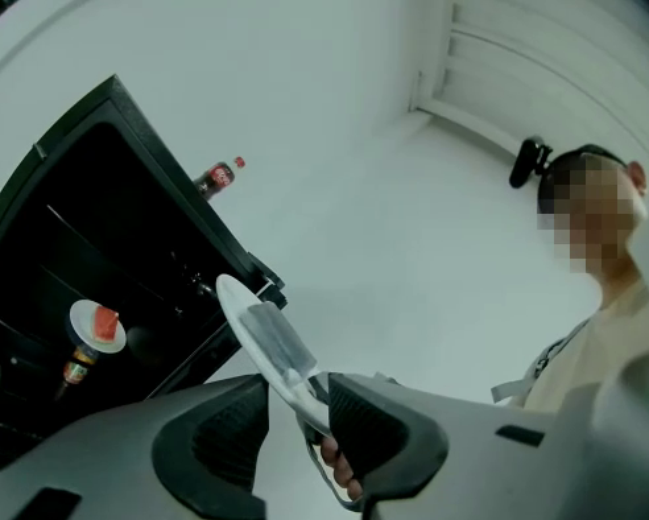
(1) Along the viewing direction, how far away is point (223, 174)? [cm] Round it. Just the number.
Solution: 43
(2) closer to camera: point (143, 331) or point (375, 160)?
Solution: point (143, 331)
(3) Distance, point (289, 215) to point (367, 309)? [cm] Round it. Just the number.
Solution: 52
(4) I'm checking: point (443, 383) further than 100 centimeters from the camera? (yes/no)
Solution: No.
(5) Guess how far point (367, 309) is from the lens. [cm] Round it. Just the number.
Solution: 71
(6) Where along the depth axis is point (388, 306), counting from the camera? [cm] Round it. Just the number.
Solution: 71
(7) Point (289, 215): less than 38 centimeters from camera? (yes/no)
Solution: No.
